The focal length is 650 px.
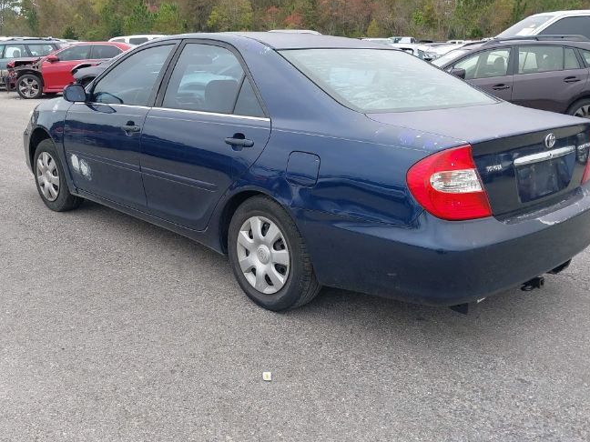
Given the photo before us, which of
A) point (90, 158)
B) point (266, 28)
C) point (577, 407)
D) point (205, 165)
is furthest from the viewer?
point (266, 28)

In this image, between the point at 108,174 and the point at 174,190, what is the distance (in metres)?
0.91

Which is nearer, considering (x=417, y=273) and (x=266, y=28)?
(x=417, y=273)

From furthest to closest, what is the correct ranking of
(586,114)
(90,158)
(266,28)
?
1. (266,28)
2. (586,114)
3. (90,158)

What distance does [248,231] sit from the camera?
3832 mm

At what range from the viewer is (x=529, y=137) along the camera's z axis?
326 centimetres

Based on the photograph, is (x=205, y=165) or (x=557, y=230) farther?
(x=205, y=165)

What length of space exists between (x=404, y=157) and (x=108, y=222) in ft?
11.0

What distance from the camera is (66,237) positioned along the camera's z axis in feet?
17.1

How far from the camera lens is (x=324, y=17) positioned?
64599 mm

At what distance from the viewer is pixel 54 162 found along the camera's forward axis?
5.69 m

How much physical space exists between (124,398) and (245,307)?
111 cm

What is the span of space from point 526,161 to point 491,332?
960mm

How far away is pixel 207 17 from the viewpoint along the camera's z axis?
69.3m

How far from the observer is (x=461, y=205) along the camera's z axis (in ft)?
9.94

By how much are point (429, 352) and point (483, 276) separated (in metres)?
0.55

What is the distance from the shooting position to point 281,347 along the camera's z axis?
11.2 feet

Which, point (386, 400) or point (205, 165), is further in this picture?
point (205, 165)

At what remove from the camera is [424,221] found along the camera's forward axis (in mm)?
3024

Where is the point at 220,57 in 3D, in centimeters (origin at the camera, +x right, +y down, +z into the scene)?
(-48, -106, 419)

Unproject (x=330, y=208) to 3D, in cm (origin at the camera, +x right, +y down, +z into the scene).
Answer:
(18, -6, 329)

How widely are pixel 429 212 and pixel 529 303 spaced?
131cm

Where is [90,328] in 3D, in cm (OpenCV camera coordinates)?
(-114, 60, 361)
